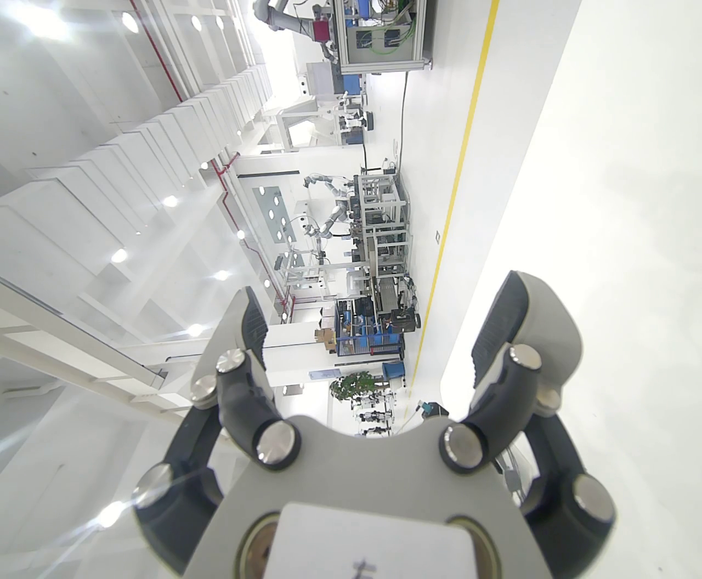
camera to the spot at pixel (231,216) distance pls 5.81 m
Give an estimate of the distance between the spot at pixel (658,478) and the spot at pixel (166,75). 6.61 m
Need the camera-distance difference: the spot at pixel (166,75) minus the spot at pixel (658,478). 4.05 m
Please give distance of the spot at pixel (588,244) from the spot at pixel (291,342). 6.43 m
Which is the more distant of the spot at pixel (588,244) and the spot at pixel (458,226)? the spot at pixel (458,226)
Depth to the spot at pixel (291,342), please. 6.01 m
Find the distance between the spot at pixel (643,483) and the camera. 0.21 m
